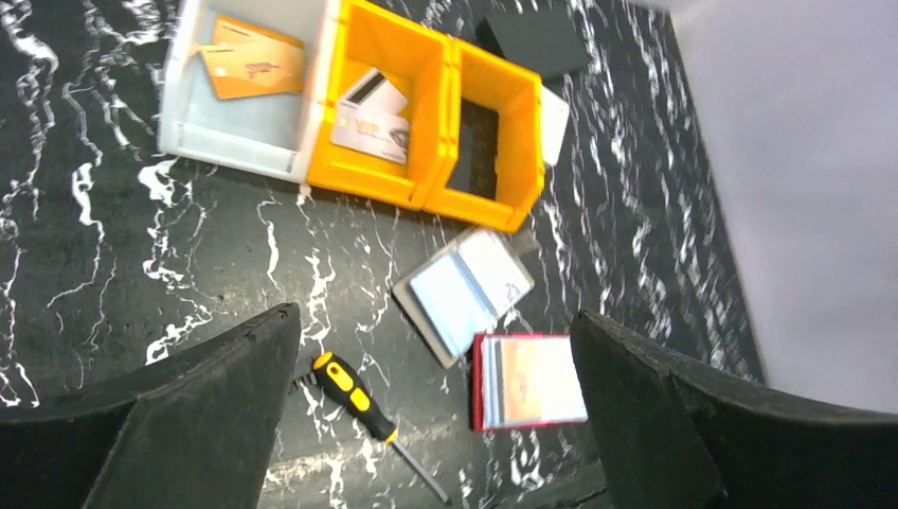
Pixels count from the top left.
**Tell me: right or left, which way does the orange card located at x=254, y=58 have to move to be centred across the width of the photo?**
right

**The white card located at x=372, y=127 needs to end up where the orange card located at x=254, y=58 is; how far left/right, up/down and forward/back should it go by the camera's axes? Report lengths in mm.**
110 mm to the left, then 55 mm up, then 48 mm back

